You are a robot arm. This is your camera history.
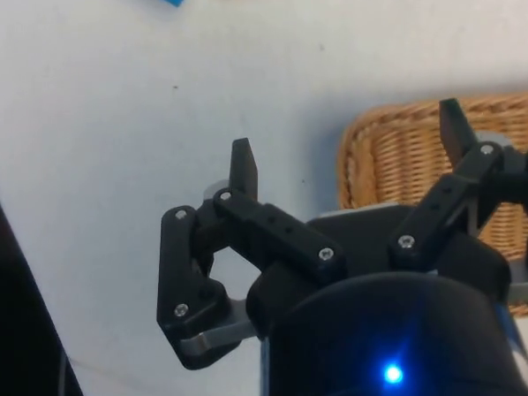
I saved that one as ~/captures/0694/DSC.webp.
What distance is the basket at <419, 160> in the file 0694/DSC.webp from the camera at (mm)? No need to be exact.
417
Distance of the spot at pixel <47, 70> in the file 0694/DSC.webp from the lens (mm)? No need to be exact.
413
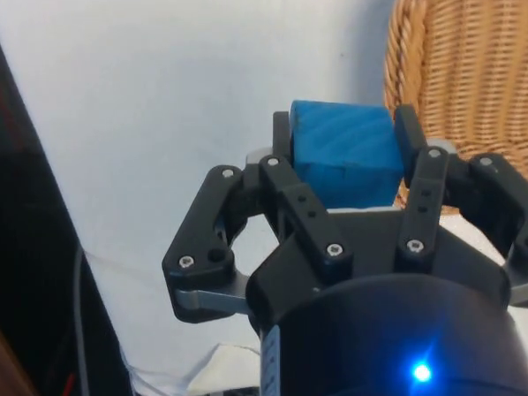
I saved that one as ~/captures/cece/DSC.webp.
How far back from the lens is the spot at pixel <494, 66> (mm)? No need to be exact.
391
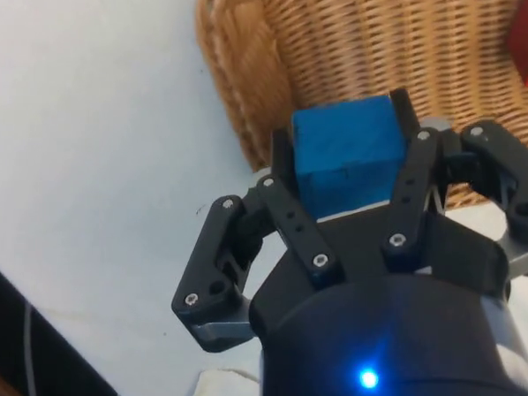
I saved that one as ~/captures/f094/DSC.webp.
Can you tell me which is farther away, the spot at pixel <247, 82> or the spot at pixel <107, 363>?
spot at pixel <107, 363>
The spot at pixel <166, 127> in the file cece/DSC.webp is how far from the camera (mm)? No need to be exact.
471
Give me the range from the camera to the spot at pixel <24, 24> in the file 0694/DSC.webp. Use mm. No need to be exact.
395
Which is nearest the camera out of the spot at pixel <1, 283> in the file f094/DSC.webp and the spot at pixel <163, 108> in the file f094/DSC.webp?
spot at pixel <163, 108> in the file f094/DSC.webp
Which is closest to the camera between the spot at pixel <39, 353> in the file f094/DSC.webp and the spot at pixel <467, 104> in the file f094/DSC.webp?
spot at pixel <467, 104> in the file f094/DSC.webp
